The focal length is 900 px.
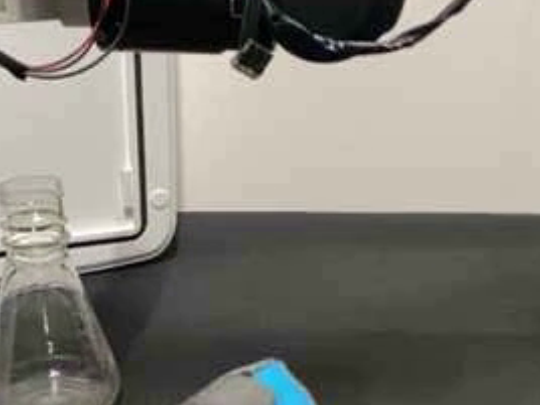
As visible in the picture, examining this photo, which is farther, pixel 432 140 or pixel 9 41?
pixel 432 140

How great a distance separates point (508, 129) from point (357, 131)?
133mm

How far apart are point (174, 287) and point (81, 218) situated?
0.347 feet

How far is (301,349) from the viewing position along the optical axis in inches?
23.23

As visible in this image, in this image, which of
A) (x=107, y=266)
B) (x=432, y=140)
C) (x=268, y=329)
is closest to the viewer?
(x=268, y=329)

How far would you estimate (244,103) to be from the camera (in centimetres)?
86.5

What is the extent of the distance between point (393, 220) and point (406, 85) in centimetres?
12.3

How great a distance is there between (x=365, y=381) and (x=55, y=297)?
196 millimetres

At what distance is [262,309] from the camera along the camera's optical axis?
65.8 cm

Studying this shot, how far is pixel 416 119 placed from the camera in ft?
2.866

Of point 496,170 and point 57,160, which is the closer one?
point 57,160

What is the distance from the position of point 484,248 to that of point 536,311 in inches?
5.33

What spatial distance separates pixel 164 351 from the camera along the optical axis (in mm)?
583

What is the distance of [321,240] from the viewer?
0.814 metres

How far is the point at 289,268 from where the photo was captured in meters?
0.739

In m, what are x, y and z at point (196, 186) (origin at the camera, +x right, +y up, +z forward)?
(-0.072, 0.016, 0.883)

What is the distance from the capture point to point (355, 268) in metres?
0.740

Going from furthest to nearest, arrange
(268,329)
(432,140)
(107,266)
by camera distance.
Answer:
(432,140) → (107,266) → (268,329)

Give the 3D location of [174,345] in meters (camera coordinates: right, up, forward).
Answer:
(-0.063, -0.095, 0.594)

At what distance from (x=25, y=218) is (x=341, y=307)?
0.270 meters

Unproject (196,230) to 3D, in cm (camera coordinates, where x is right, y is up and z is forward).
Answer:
(-6.8, -2.6, 84.1)

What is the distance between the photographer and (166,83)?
0.736 m

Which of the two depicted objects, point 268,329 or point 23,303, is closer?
point 23,303
